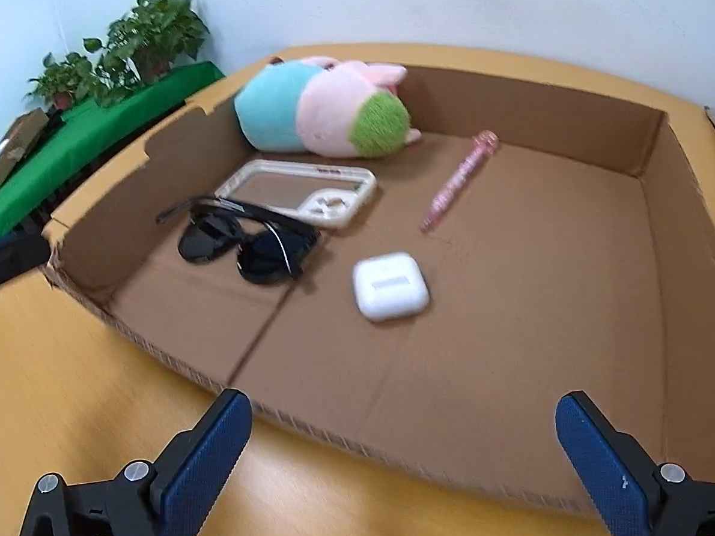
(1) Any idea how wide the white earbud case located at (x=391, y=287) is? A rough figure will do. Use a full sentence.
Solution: The white earbud case located at (x=391, y=287) is roughly 4cm across.
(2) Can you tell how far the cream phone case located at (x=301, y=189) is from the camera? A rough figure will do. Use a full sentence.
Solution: Relative to the camera, the cream phone case located at (x=301, y=189) sits at a depth of 33cm.
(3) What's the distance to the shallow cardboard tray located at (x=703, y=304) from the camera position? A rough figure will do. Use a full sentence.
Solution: From where the picture was taken, the shallow cardboard tray located at (x=703, y=304) is about 16cm away.
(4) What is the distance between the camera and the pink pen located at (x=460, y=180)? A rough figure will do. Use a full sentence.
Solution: The pink pen located at (x=460, y=180) sits 32cm from the camera.
